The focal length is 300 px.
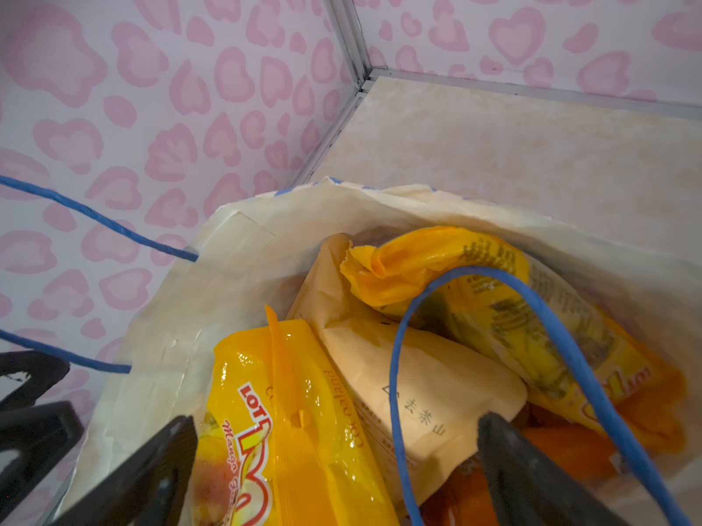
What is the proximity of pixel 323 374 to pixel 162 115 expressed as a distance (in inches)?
16.72

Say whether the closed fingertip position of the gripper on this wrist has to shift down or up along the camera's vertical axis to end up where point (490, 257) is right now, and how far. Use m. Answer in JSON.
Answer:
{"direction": "up", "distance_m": 0.053}

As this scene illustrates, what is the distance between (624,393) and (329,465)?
0.446 ft

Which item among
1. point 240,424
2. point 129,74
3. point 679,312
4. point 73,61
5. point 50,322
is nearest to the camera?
point 679,312

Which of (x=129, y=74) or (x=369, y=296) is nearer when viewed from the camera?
(x=369, y=296)

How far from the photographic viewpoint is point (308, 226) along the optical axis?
0.208 m

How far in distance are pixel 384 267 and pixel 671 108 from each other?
483 millimetres

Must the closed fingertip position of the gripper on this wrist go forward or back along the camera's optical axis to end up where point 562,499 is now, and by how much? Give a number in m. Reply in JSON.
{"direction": "back", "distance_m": 0.031}

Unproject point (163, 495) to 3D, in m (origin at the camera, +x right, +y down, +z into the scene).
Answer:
(-0.052, 0.060, 0.078)

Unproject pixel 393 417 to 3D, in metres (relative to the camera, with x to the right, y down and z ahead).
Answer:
(0.022, 0.077, 0.157)

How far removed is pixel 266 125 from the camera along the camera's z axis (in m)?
0.530

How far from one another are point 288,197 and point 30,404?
17.7 cm

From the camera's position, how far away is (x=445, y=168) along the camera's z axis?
453 mm

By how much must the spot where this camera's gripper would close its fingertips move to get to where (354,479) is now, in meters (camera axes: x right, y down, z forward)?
(0.008, 0.045, 0.045)

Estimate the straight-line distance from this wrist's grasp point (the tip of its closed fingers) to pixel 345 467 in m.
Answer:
0.064

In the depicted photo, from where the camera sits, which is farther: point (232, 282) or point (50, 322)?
point (50, 322)

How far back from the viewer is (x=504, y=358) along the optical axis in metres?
0.148

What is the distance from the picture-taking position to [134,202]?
1.362ft

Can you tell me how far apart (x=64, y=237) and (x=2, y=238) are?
0.181ft

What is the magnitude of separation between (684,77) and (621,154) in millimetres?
102

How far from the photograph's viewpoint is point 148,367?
0.184 metres

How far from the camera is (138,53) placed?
1.164 ft

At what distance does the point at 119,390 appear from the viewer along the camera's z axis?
0.173m

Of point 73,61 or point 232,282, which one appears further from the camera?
point 73,61

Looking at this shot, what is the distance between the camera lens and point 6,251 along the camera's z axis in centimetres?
32.9

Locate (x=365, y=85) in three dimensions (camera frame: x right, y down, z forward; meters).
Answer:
(0.028, -0.343, 0.612)

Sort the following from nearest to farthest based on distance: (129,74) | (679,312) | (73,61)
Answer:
(679,312)
(73,61)
(129,74)
